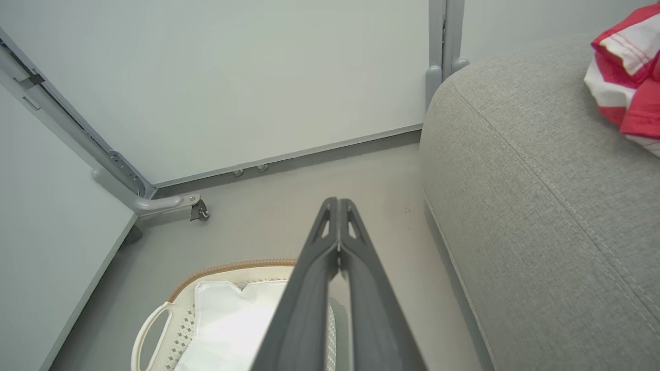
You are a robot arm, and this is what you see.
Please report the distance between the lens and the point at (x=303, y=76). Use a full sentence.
The image puts the point at (x=303, y=76) at a depth of 633 millimetres.
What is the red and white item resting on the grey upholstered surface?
A piece of red and white fabric
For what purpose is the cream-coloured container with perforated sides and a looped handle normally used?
It is normally used for holding and carrying items such as laundry.
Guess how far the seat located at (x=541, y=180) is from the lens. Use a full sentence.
The seat located at (x=541, y=180) has a depth from the camera of 217 millimetres.
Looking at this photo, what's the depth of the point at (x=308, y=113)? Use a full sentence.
The estimated depth of the point at (x=308, y=113) from the camera is 702 millimetres.
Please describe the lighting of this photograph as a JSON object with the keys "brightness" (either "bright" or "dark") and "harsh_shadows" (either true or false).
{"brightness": "bright", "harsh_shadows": false}
